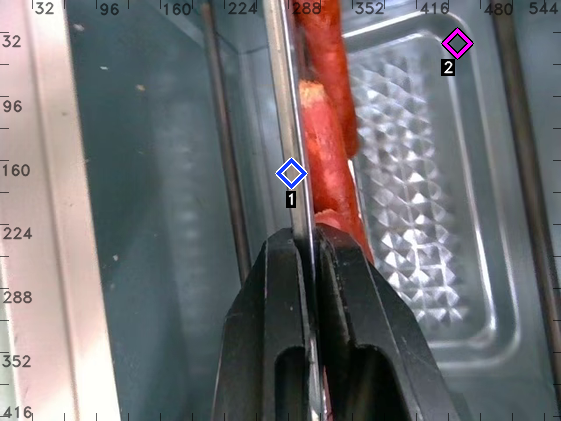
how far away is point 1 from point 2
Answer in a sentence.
Between point 2 and point 1, the distance is 25.9 cm.
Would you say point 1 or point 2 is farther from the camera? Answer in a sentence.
From the camera's viewpoint, the farther of point 1 and point 2 is point 2.
